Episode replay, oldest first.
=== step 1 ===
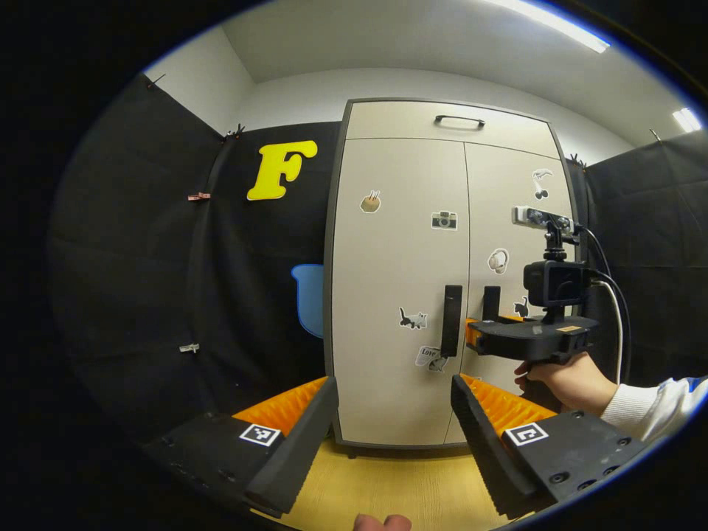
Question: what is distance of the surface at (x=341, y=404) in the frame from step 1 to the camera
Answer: 44.9 centimetres

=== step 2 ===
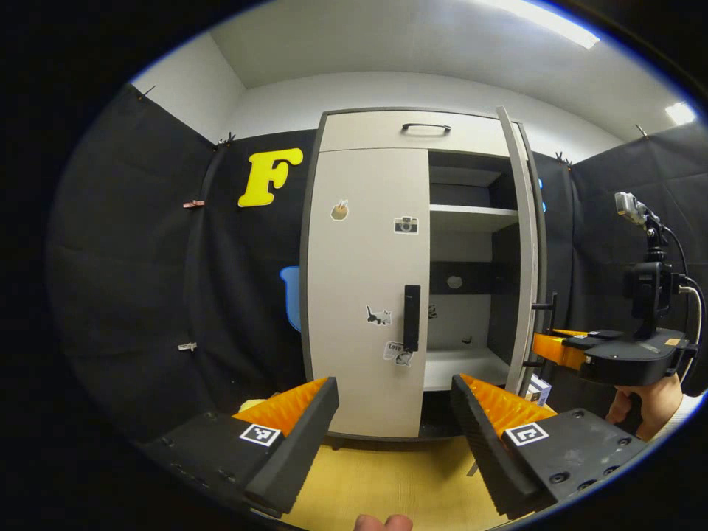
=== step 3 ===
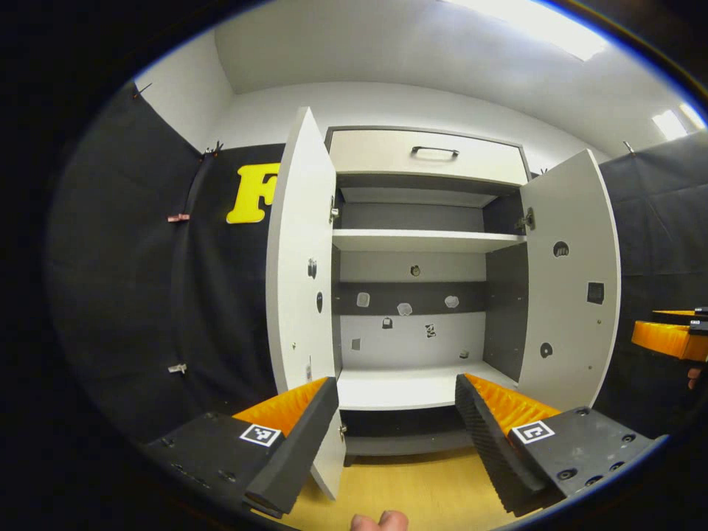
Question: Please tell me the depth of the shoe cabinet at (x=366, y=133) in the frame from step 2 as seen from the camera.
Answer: 50.1 centimetres

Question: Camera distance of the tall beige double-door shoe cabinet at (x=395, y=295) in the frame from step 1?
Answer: 42.3 centimetres

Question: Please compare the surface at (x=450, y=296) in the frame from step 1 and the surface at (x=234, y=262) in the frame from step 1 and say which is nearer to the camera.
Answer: The surface at (x=450, y=296) in the frame from step 1

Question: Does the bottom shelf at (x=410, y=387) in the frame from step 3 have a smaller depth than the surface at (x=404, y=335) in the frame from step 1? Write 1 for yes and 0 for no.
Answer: 0

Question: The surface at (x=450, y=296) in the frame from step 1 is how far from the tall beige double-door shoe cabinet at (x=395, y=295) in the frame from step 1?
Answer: 10.0 centimetres

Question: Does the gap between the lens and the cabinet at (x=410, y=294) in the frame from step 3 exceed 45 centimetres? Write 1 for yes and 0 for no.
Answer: 1

